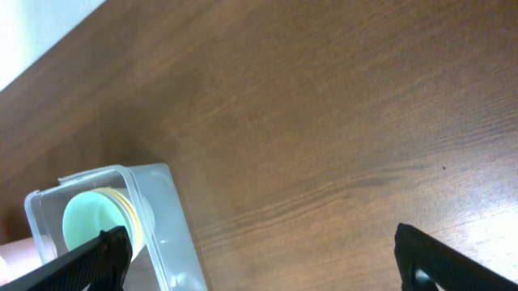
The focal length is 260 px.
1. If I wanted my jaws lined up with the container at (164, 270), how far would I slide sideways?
The lateral offset of the container at (164, 270) from the gripper fingertips is 10.9 centimeters left.
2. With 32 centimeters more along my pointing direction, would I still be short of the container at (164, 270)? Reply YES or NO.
NO
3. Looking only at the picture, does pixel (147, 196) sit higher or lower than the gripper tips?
Pixel (147, 196) is higher in the picture.
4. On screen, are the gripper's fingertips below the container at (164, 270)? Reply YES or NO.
NO.
